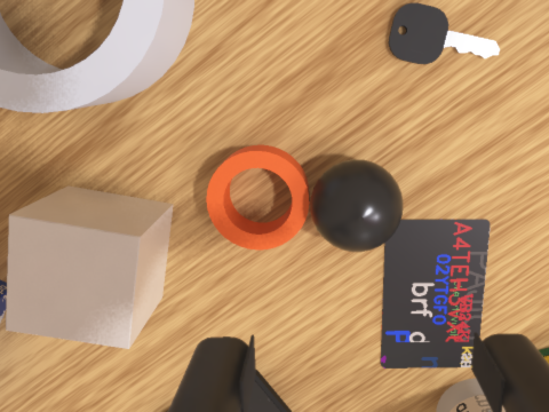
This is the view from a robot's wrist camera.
The along-axis distance from the fingertips to the card at [434, 292] works out to 0.140 metres.
The horizontal offset in the image from the tool tip to the block at [86, 266] is 0.106 metres left.
Horizontally, the card at [434, 292] is offset from the gripper to the right.
To be in line with the key at [430, 36], the fingertips should slide 0.041 metres right.
According to the wrist camera, the ball at [356, 205] sits relative to the claw's center line at 0.010 metres up.
The roll of tape at [244, 226] lies to the gripper's left.
To line the gripper up with the surface at [208, 291], it needs to move 0.069 metres left.
